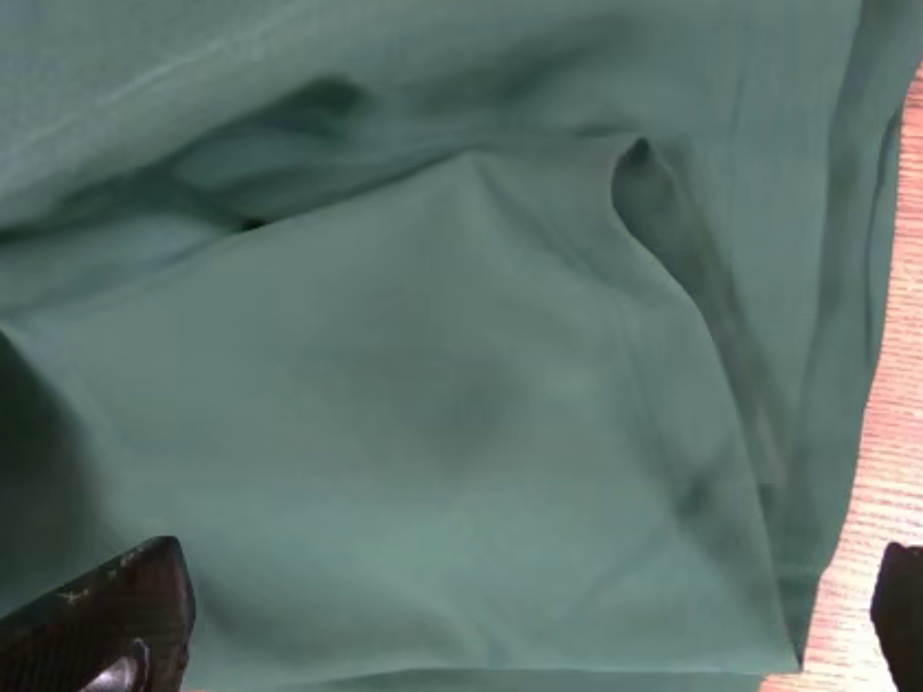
Along the gripper's pointing direction, the green garment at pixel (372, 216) lies ahead of the fingertips by 10.7cm.
To line the gripper up with the green garment, it should move 4.7cm left and 1.7cm up.
